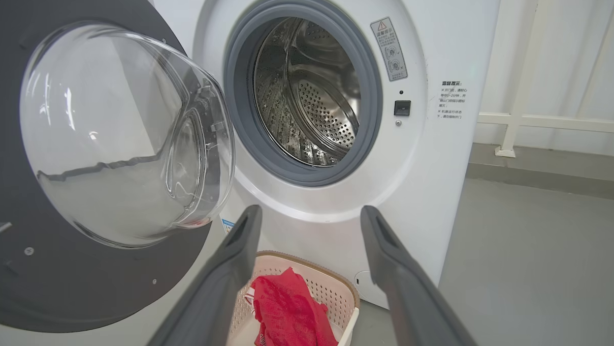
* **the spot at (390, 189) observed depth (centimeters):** 42.5
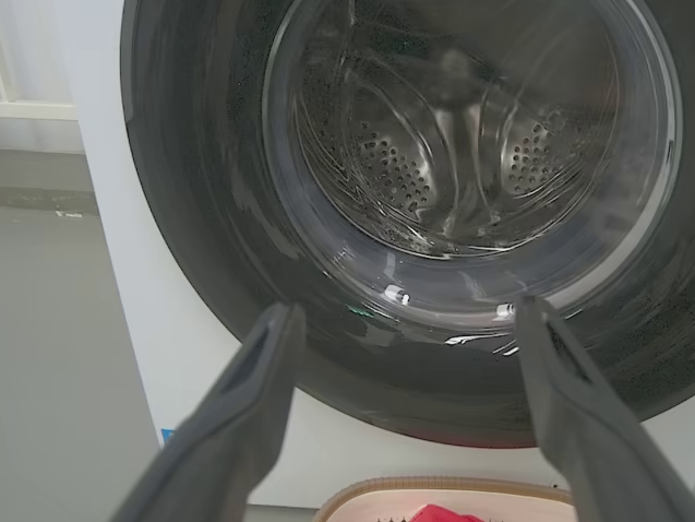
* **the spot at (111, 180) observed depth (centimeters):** 46.6
